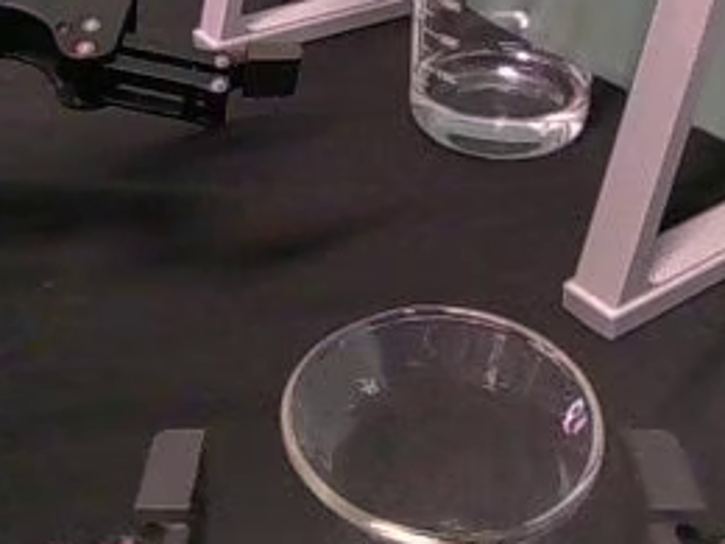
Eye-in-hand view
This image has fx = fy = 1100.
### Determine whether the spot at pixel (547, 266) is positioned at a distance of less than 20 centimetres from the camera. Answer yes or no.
No.

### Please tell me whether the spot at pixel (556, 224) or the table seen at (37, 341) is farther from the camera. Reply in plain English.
That's the spot at pixel (556, 224).

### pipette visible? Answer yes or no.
No.

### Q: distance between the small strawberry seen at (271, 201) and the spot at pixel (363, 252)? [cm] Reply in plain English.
There isn't a small strawberry in this view.

